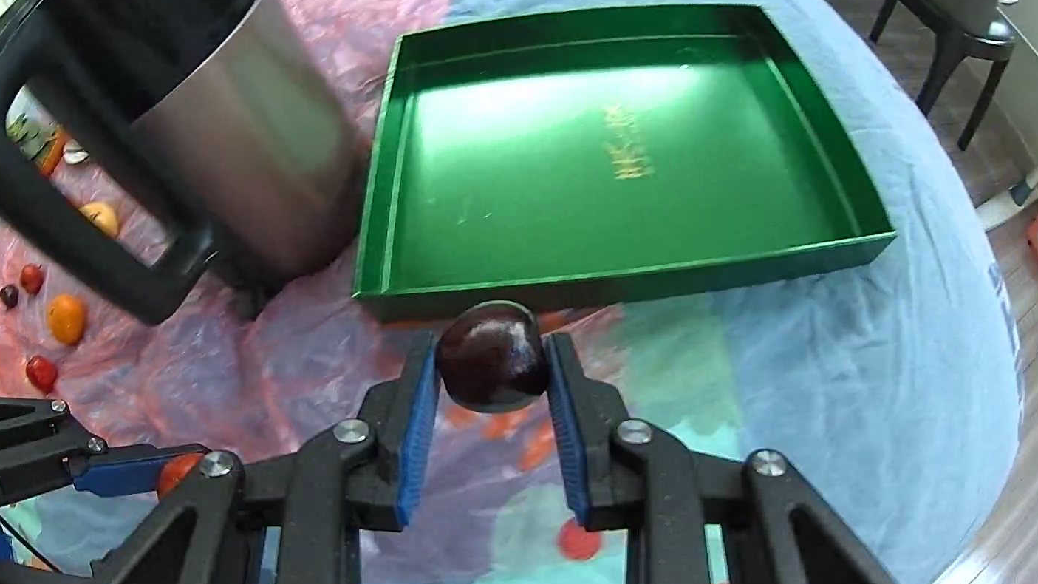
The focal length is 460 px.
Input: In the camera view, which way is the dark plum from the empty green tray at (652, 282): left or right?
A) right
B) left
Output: B
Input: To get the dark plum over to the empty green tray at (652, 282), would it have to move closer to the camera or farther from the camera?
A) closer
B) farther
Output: B
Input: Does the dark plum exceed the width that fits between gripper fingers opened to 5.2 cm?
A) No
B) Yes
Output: A
